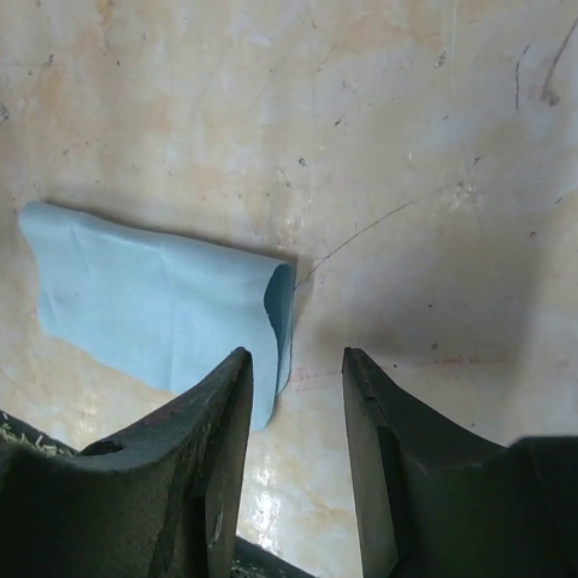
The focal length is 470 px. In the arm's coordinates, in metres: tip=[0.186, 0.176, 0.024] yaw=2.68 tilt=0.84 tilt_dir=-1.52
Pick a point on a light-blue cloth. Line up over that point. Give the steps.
Light-blue cloth: pixel (158, 304)
Where the gripper would land: (322, 345)
Gap right in the picture ≈ -0.075 m
Gap up in the picture ≈ 0.007 m
Picture right, in the arm's axes = (cos(yaw), sin(yaw)) = (cos(2.68), sin(2.68)) = (-0.895, 0.445)
Picture up, in the arm's axes = (-sin(yaw), cos(yaw)) = (-0.445, -0.895)
Move = gap right × picture right + gap up × picture up = -0.075 × (-0.895, 0.445) + 0.007 × (-0.445, -0.895) = (0.064, -0.040) m
Target = tip + move = (0.186, 0.176) + (0.064, -0.040) = (0.250, 0.136) m
Length of the move = √(0.064² + (-0.040)²) = 0.075 m
Lined up before the move (within 0.02 m)? 0.075 ≥ 0.02, so no
